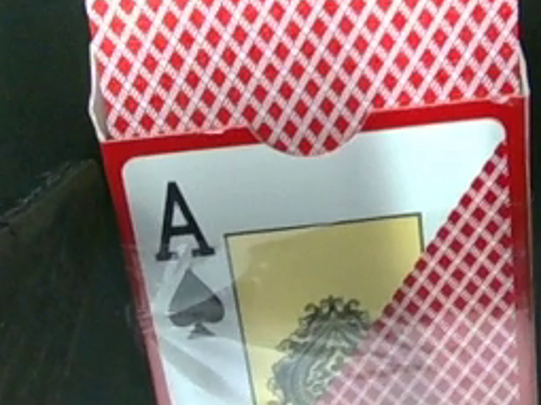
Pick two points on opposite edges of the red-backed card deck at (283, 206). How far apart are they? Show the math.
True span ≈ 6.3 cm
Endpoints: (121, 223), (526, 183)
Apparent span = √((526 − 121)² + (223 − 183)²) = 407 px
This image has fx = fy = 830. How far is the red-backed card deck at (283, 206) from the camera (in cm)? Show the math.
Distance from the camera = focal length × true span / apparent span = 830 × 6.3 / 407 = 12.8 cm
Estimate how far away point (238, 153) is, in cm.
12.6
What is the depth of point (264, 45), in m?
0.121
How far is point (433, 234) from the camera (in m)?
0.131
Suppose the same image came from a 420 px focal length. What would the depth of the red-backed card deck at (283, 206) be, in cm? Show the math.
Distance from the camera = focal length × true span / apparent span = 420 × 6.3 / 407 = 6.5 cm
